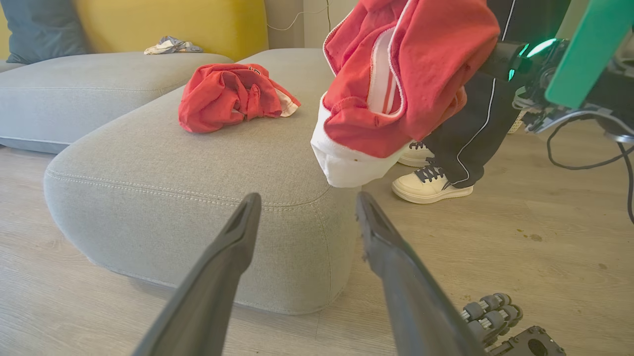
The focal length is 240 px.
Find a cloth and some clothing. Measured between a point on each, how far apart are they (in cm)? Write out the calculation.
Cloth: pixel (232, 94), depth ≈ 39.2 cm
Clothing: pixel (465, 140), depth ≈ 67.5 cm
Gap across the image ≈ 56.0 cm
Depth gap = 67.5 - 39.2 = 28.3 cm
Straight-line distance = sqrt(gap across the image^2 + depth gap^2) = sqrt(56.0^2 + 28.3^2) = 62.7 cm
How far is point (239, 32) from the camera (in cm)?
110.3
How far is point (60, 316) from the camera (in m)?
0.503
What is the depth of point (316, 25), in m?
1.356
